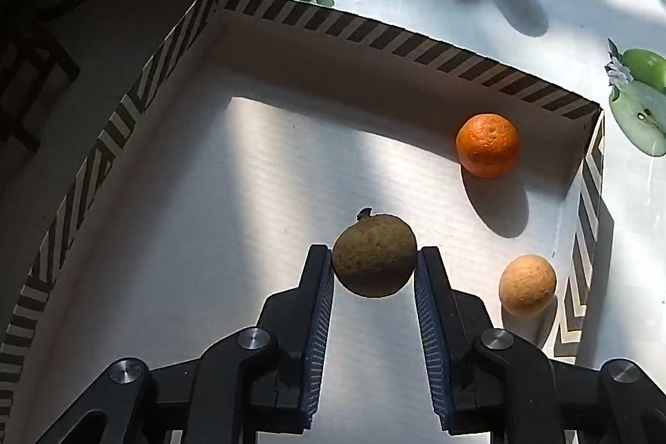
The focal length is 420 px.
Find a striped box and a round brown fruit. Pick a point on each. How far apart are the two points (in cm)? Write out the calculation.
Striped box: pixel (397, 39), depth ≈ 20.7 cm
Round brown fruit: pixel (373, 256), depth ≈ 11.4 cm
Offset in the image plane ≈ 8.7 cm
Depth offset = 20.7 − 11.4 = 9.3 cm
Total distance = √(offset in the image plane² + depth offset²) = √(8.7² + 9.3²) = 12.7 cm
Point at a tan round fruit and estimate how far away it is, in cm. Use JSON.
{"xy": [526, 286], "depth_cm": 16.3}
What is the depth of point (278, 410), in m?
0.068
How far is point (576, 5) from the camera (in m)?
0.276
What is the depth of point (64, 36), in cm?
129.9
